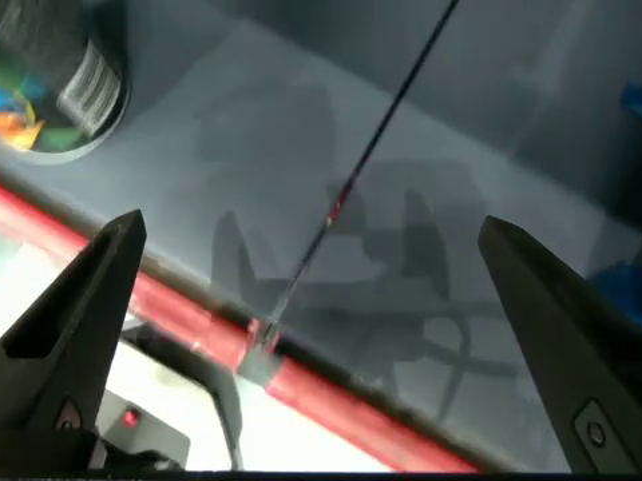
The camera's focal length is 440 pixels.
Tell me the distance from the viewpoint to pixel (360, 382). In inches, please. about 7.5 inches
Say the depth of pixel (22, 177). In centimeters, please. about 18.9 centimeters
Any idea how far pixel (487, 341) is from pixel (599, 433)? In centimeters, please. about 12.4 centimeters
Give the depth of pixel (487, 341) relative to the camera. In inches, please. about 7.9 inches
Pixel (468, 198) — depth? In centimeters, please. about 21.6 centimeters
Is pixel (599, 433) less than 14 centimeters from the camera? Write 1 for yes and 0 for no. 1
